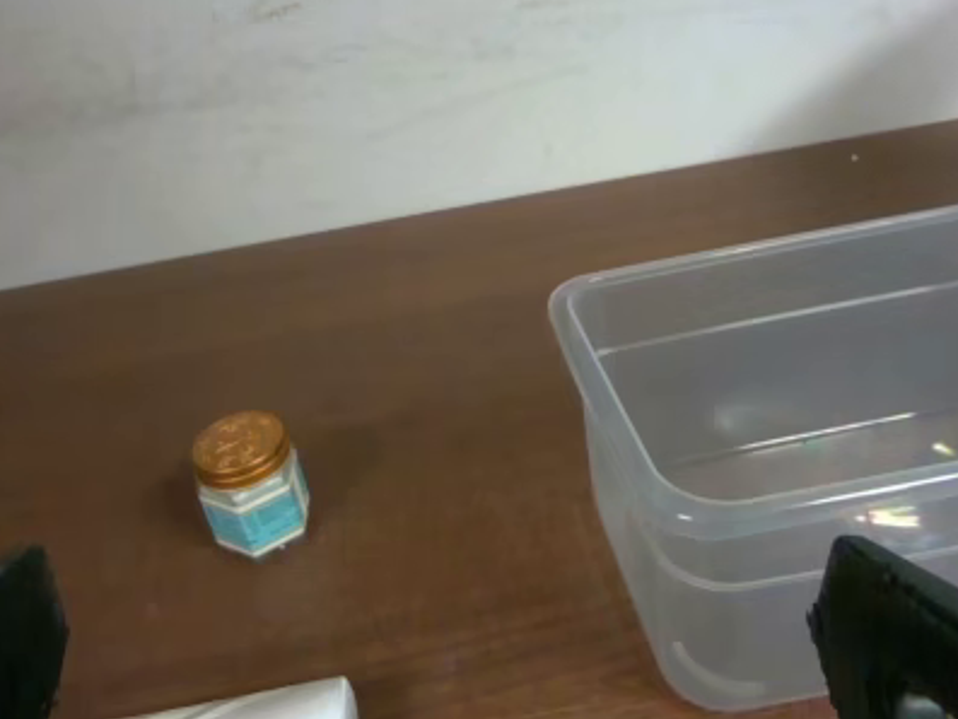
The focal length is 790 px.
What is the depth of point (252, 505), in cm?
31.6
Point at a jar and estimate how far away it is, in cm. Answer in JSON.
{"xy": [254, 495], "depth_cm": 31.5}
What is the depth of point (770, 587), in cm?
21.1
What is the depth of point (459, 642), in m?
0.285
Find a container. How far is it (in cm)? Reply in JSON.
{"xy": [918, 380], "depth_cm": 34.0}
